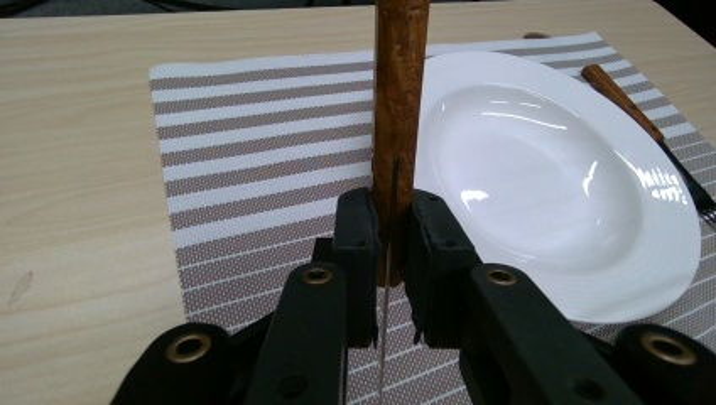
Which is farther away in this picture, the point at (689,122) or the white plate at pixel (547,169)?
the point at (689,122)

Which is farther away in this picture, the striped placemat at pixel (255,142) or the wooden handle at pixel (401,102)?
the striped placemat

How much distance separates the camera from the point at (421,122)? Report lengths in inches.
approximately 9.6 inches

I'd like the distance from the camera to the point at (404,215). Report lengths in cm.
approximately 9.6 centimeters

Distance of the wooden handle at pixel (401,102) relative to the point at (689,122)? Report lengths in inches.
approximately 16.1 inches

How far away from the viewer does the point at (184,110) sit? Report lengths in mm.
approximately 248 millimeters

